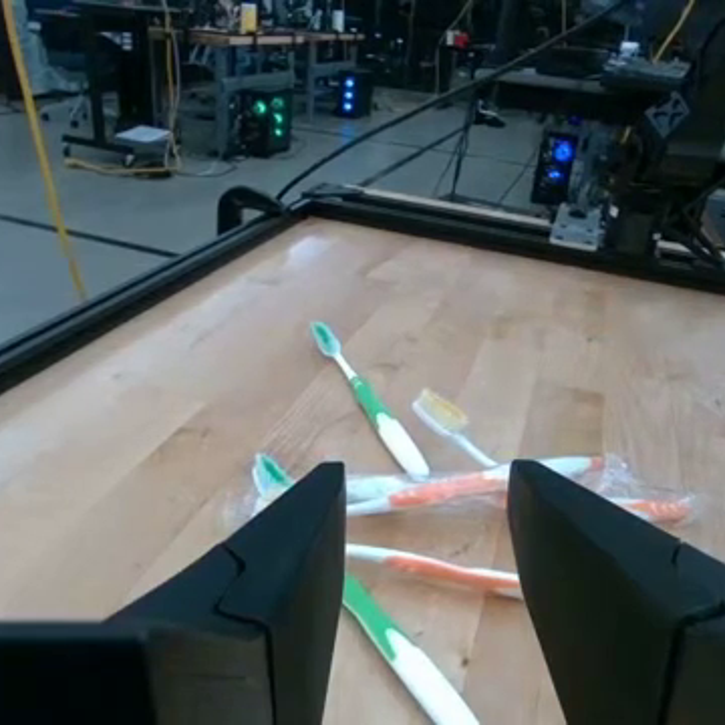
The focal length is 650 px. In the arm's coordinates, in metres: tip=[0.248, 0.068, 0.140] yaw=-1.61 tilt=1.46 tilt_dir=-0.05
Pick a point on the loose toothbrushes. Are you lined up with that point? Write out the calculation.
Loose toothbrushes: at (407, 454)
Going straight down, the gripper lands: below the image
Error right in the image ≈ 0.025 m
Error up in the image ≈ 0.220 m
Image right, in the arm's axes = (cos(yaw), sin(yaw)) = (cos(-1.61), sin(-1.61)) = (-0.039, -0.999)
Image up, in the arm's axes = (-sin(yaw), cos(yaw)) = (0.999, -0.039)
Move = error right · image right + error up · image up = 0.025 · (-0.039, -0.999) + 0.220 · (0.999, -0.039) = (0.219, -0.034) m
Target = tip + move = (0.248, 0.068) + (0.219, -0.034) = (0.467, 0.034) m
Length of the move = √(0.219² + (-0.034)²) = 0.222 m
Lined up (within 0.02 m)? 0.222 ≥ 0.02, so no
